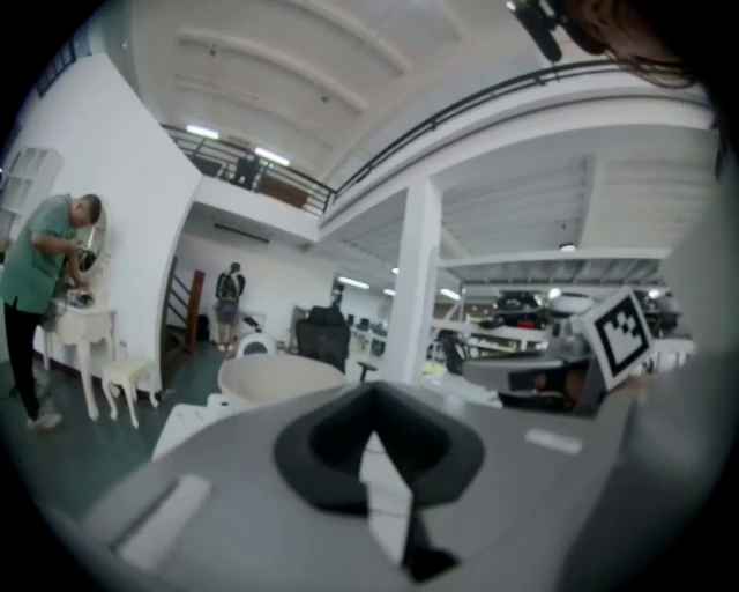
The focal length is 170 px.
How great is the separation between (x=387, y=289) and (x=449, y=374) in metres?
5.090

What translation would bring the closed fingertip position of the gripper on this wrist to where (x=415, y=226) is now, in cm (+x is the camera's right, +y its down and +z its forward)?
(33.7, -60.5, 118.2)

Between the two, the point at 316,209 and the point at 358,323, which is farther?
the point at 358,323

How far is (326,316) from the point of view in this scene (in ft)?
5.096

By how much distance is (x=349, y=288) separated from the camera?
664.2 centimetres

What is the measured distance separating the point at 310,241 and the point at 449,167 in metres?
2.777

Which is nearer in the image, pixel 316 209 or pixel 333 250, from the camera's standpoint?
pixel 316 209

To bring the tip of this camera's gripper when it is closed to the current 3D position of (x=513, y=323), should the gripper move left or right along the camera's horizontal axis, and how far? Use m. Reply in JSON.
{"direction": "right", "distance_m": 0.740}

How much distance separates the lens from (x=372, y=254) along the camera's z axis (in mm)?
4006

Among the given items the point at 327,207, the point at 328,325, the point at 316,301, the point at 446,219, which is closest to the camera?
the point at 328,325

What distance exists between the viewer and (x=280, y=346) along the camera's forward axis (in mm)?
3800

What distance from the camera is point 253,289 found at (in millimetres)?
3474

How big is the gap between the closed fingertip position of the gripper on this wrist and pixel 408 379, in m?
1.181

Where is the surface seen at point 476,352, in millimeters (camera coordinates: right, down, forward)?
(3360, 1798, 4930)

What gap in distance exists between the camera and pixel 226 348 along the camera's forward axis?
106.91 inches

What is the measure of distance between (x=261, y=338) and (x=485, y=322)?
1.457m

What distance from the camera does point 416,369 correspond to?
1.167 metres

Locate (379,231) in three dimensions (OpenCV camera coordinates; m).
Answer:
(0.138, -1.106, 2.882)

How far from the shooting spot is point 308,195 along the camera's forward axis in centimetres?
313.4

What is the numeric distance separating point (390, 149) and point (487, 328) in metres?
2.919

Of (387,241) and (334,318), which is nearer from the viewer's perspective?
(334,318)

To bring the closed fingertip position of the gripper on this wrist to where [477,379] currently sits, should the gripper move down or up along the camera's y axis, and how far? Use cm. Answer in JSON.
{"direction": "down", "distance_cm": 3.4}

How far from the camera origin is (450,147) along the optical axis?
113.5 centimetres

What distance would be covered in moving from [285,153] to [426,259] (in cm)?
684.1

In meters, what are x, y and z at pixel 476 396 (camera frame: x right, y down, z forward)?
(0.625, 0.597, 0.859)

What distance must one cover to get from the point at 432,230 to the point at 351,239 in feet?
7.812

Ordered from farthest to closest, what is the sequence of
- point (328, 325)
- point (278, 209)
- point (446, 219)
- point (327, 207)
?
1. point (327, 207)
2. point (278, 209)
3. point (446, 219)
4. point (328, 325)
